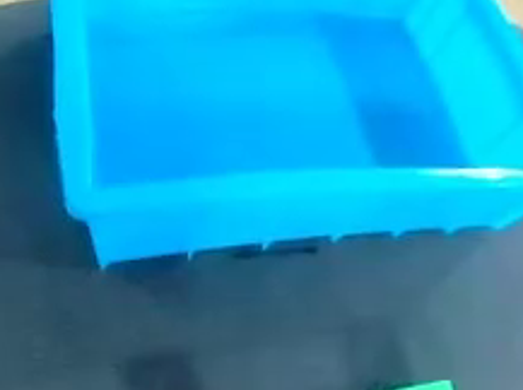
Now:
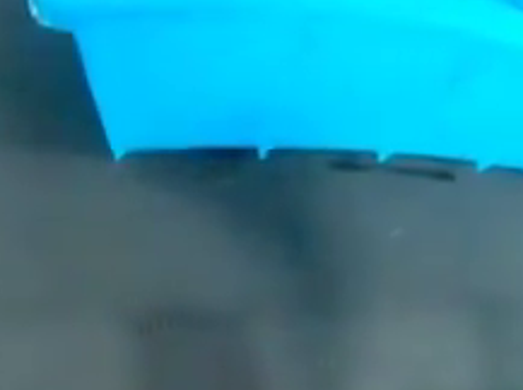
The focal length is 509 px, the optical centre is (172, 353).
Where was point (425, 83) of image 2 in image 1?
[274, 210]
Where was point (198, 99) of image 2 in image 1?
[151, 235]
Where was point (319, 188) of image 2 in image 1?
[227, 271]
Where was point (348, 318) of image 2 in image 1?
[253, 348]
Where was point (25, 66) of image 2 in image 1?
[37, 207]
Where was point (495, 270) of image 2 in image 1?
[352, 304]
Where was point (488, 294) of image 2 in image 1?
[348, 321]
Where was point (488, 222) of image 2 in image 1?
[344, 274]
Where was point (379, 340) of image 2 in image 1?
[275, 359]
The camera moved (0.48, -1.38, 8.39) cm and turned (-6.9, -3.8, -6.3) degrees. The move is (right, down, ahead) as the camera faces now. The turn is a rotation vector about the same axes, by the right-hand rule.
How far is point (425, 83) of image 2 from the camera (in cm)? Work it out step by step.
Match in image 1: (274, 210)
Lens distortion: too large to triangulate
Depth by eye ≈ 7.9 cm
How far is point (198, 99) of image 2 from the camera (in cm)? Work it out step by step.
Match in image 1: (151, 235)
Lens distortion: too large to triangulate
Depth by eye ≈ 9.4 cm
